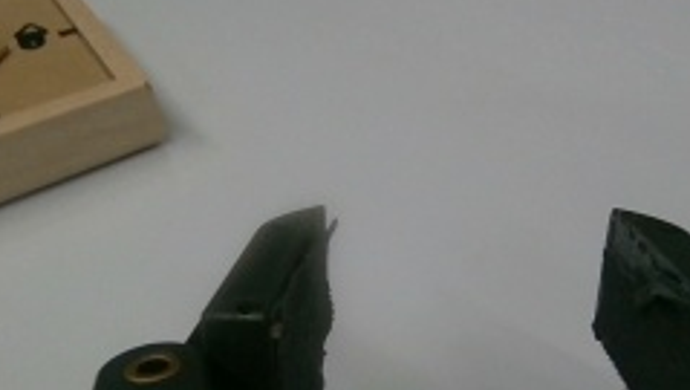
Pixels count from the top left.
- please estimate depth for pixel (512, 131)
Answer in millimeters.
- Pixel (512, 131) sits about 251 mm away.
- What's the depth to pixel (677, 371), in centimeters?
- 7.5 cm.
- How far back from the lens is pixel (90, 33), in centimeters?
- The depth is 26.1 cm.
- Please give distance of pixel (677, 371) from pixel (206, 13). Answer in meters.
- Best guess: 0.304 m.
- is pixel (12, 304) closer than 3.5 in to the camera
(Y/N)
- N
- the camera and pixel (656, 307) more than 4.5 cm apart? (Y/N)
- Y
